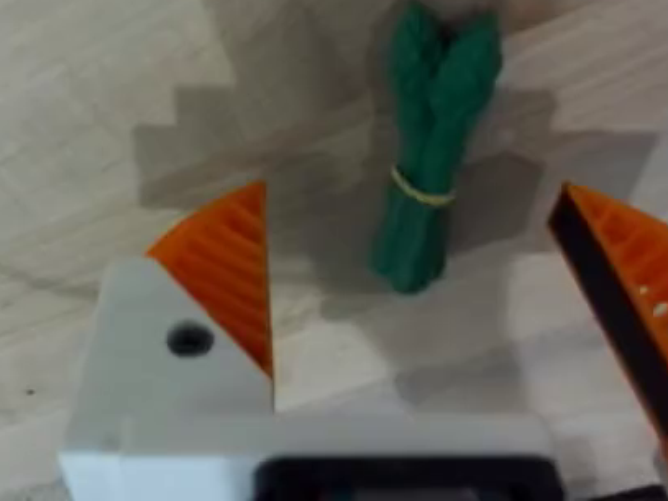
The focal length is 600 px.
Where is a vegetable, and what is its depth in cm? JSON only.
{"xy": [429, 140], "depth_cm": 18.2}
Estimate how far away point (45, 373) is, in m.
0.251
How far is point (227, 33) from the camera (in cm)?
18.8
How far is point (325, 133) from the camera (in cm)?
20.4
